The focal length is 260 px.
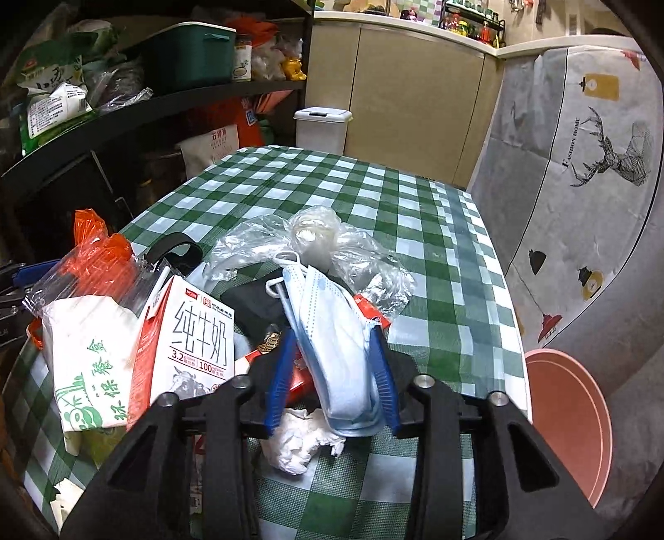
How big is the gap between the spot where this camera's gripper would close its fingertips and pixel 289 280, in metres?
0.040

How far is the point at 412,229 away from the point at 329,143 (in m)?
0.730

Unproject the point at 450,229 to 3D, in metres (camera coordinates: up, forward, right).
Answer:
(0.060, 0.321, 0.163)

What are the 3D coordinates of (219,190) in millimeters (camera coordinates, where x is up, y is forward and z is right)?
(122, 338, -167)

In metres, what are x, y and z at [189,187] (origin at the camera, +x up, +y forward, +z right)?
(0.133, 0.339, -0.223)

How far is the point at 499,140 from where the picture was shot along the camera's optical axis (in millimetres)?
691

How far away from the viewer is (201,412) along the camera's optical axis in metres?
0.067

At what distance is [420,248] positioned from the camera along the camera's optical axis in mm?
279

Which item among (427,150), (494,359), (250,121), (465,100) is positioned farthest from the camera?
(427,150)

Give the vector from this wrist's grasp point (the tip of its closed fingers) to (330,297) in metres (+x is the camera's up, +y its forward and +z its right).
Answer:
(0.023, 0.006, -0.002)

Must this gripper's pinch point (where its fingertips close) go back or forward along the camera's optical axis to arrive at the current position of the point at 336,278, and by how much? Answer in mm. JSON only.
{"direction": "forward", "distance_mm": 79}

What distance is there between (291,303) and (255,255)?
8.5cm

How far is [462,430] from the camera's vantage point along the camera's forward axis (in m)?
0.064

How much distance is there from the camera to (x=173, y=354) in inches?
3.71

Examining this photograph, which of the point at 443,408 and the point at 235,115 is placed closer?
the point at 443,408

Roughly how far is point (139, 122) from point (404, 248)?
0.433 m

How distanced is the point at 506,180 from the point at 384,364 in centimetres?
82.8

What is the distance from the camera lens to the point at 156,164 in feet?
1.491

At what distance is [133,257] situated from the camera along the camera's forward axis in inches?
6.30

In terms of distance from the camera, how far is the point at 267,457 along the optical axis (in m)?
0.103

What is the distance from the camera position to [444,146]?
3.240ft

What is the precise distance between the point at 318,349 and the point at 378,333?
2.8 cm

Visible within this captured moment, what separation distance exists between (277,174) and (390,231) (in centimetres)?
21.7

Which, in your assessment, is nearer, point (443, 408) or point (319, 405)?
point (443, 408)

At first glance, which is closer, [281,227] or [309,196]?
[281,227]

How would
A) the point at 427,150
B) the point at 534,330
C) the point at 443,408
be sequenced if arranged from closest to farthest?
the point at 443,408
the point at 534,330
the point at 427,150

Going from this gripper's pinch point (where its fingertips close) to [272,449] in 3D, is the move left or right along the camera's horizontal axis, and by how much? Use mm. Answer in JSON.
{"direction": "left", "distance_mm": 31}
